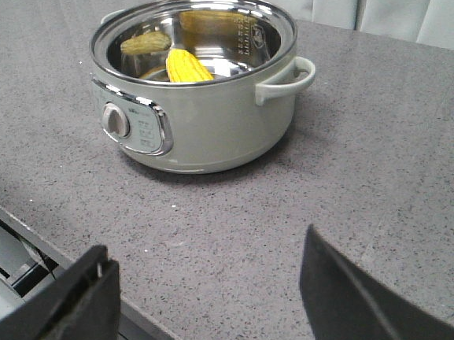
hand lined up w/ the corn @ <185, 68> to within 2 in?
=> yes
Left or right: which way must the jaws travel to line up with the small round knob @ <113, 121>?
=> Left!
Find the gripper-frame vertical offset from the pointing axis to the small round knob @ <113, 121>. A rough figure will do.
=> It's 3 cm down.
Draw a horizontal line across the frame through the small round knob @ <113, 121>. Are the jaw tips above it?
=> No.
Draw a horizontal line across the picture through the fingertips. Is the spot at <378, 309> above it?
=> No.
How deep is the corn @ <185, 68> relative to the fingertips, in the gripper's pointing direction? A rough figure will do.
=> Roughly 39 cm ahead of the tips.
